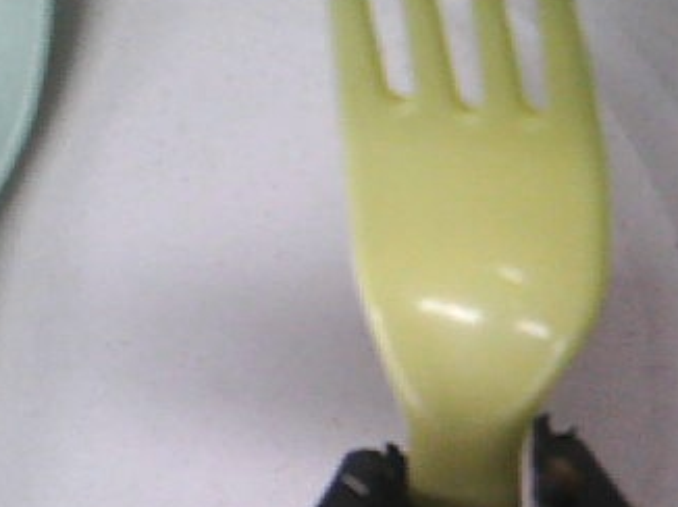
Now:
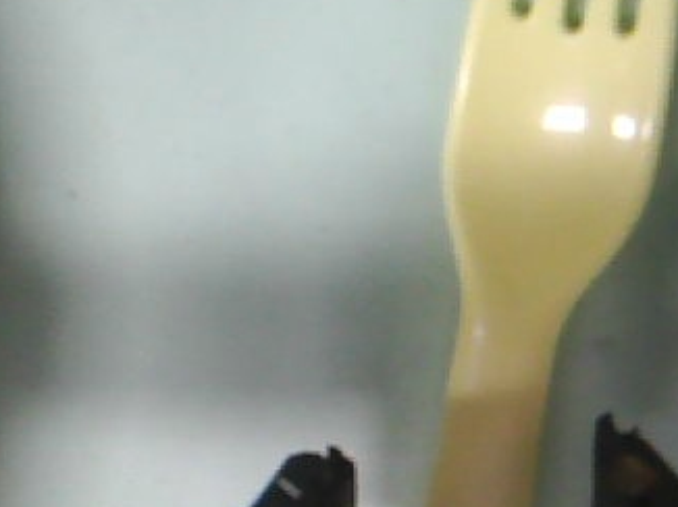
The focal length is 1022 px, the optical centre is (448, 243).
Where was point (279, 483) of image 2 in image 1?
on the gripper
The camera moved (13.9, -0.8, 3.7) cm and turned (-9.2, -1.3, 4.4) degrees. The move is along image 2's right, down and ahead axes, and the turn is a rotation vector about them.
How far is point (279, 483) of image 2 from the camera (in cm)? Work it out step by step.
Match in image 1: it moves with the camera, so can't triangulate
Depth ≈ 10.3 cm
